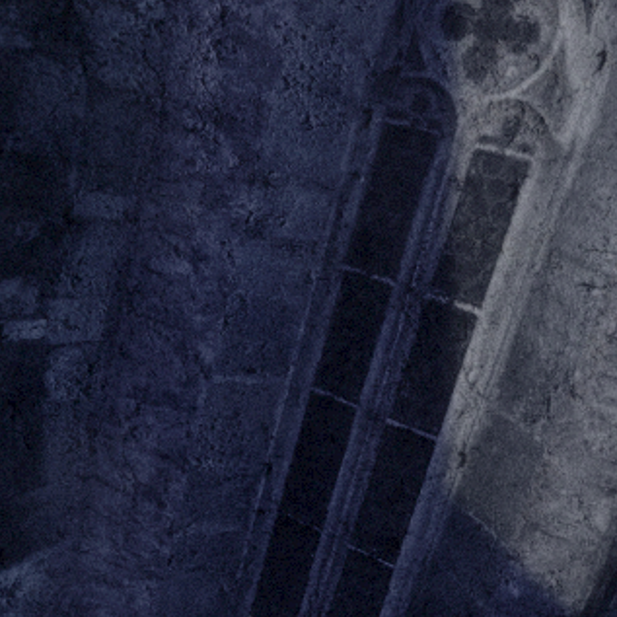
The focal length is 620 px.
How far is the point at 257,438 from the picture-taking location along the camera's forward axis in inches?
111

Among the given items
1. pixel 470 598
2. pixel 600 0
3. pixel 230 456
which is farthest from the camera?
pixel 230 456

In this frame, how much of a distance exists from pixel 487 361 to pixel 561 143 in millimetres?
886

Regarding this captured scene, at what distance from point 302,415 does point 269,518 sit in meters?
0.56

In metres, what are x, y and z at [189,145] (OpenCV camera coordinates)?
(-0.44, -0.62, 2.49)

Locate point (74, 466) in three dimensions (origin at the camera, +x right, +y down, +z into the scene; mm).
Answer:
(-1004, 701, 2840)

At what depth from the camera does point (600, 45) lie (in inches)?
84.7

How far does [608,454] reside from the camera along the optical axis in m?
2.15

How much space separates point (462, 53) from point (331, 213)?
791 mm

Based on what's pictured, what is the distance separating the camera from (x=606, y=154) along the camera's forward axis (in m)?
2.10

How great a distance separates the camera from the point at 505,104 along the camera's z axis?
2.33 metres

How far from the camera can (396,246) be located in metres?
2.57

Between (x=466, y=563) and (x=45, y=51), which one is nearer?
(x=45, y=51)

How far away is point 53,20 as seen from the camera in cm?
214

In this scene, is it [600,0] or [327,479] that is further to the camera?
[327,479]

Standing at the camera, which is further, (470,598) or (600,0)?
(470,598)

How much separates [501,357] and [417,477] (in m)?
0.67

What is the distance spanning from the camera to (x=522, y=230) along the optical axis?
2.37m

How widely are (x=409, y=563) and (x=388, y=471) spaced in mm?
437

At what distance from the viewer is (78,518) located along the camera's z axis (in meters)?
2.96

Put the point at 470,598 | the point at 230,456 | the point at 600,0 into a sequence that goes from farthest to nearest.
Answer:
the point at 230,456 > the point at 470,598 > the point at 600,0

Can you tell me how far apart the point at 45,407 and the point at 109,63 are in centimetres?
136

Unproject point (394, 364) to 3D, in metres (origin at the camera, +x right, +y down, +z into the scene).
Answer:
(0.38, 0.25, 2.64)
